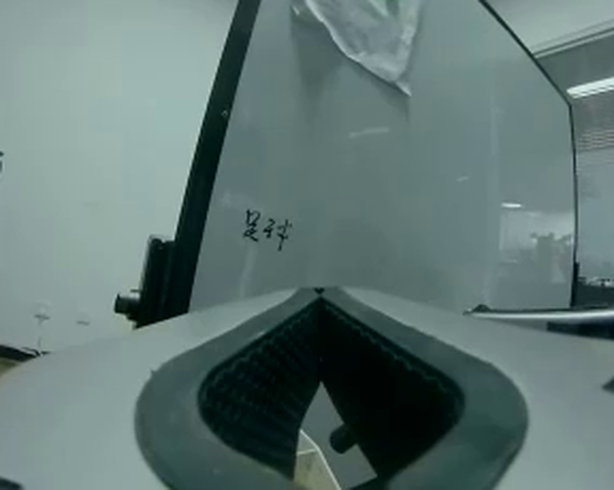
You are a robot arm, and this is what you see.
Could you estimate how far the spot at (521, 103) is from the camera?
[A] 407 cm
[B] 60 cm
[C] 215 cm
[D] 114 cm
[B] 60 cm
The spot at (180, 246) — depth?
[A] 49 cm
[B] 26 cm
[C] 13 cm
[B] 26 cm
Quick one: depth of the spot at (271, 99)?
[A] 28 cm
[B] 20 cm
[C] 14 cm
[A] 28 cm
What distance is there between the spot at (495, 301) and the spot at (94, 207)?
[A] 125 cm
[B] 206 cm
[B] 206 cm
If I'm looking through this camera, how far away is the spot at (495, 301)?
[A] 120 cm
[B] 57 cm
[B] 57 cm
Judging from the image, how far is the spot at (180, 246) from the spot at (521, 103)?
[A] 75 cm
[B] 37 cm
[A] 75 cm
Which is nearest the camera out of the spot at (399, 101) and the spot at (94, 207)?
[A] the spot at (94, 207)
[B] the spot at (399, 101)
[B] the spot at (399, 101)
